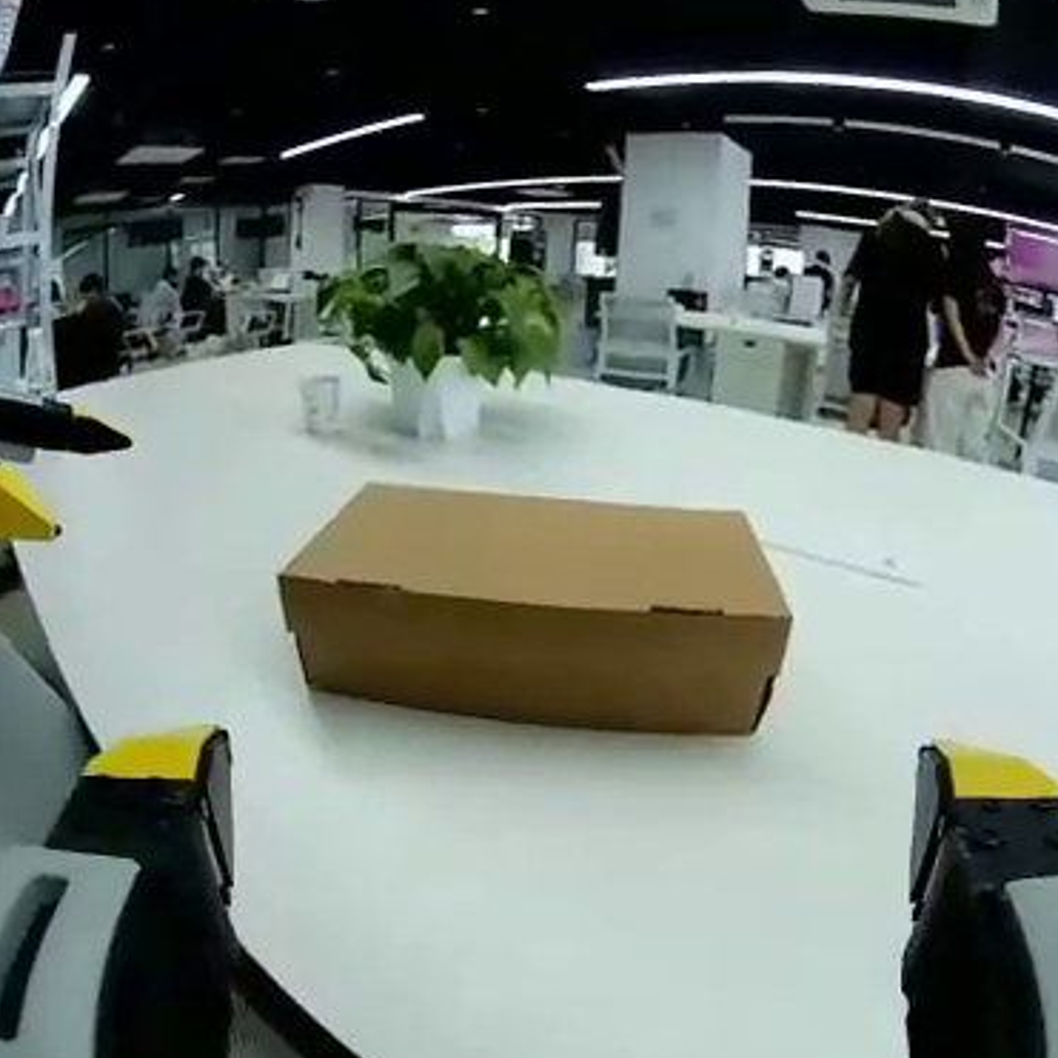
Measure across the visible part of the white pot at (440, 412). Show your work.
Actual size ≈ 14.0 cm
Edges: (392, 397), (480, 397)
Size in pixels = 480 − 392 = 88 px
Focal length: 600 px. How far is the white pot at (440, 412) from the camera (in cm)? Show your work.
Distance = focal length × actual size / size in pixels = 600 × 14.0 / 88 = 95.5 cm
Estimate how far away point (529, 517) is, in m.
0.43
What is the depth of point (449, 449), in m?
0.87
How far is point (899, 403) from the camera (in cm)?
259.7
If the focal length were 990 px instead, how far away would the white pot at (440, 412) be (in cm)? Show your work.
Distance = focal length × actual size / size in pixels = 990 × 14.0 / 88 = 157.5 cm
